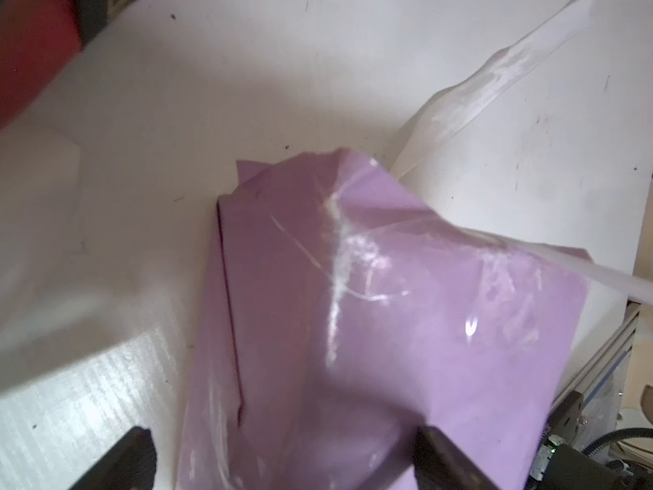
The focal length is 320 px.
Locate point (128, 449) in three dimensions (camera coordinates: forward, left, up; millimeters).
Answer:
(74, 51, -49)

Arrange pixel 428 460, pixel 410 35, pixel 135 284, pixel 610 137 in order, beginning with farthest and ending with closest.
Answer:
pixel 610 137 > pixel 410 35 > pixel 135 284 > pixel 428 460

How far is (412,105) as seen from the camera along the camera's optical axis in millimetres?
175

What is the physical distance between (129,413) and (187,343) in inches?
1.28

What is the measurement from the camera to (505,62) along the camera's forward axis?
0.714ft

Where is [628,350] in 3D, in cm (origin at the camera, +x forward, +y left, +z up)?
(57.8, -47.6, -16.0)

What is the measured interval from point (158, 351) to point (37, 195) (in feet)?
0.211

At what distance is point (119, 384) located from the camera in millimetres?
109

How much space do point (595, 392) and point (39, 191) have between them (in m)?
0.658

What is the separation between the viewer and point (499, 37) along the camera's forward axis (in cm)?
20.9

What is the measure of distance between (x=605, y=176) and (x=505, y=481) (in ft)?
1.103

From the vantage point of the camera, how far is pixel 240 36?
4.55 inches

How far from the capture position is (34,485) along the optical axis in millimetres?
97

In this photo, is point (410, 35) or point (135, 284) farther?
point (410, 35)

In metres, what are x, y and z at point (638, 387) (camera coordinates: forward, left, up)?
(0.599, -0.511, -0.223)

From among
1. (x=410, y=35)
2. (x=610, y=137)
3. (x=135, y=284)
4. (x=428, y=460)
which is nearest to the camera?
(x=428, y=460)

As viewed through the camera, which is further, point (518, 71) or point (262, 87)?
point (518, 71)

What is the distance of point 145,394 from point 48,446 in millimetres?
34

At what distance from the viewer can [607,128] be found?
33.8 centimetres

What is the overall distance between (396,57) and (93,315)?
16.5cm

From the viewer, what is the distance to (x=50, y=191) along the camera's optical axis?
89mm

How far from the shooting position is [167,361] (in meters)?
0.120

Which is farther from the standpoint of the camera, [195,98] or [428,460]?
[195,98]
